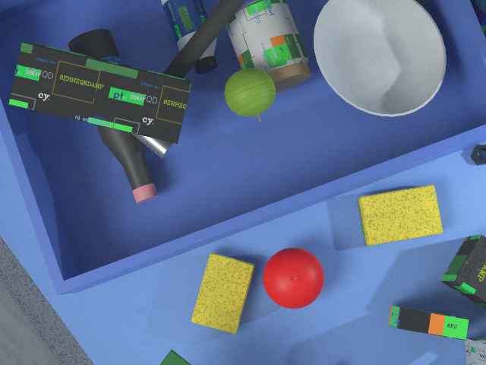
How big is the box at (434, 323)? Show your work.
Real span ~ 10.1 cm
Opposite edges: (389, 316), (467, 329)
Span in the image = sqrt((467 - 389)**2 + (329 - 316)**2) = 79 px
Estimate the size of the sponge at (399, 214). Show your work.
Real span ~ 10.3 cm
Opposite edges: (361, 221), (438, 208)
Span in the image = sqrt((438 - 361)**2 + (221 - 208)**2) = 78 px
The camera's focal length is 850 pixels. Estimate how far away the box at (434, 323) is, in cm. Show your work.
Distance = focal length * real span / span in the image = 850 * 10.1 / 79 = 108.7 cm
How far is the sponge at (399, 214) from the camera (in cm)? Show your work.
Distance = focal length * real span / span in the image = 850 * 10.3 / 78 = 112.2 cm
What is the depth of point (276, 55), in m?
1.076
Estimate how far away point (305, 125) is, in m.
1.154
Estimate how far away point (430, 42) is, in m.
1.106
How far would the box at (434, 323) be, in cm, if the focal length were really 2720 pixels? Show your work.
Distance = focal length * real span / span in the image = 2720 * 10.1 / 79 = 347.7 cm
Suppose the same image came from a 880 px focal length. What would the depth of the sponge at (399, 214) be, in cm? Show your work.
Distance = focal length * real span / span in the image = 880 * 10.3 / 78 = 116.2 cm
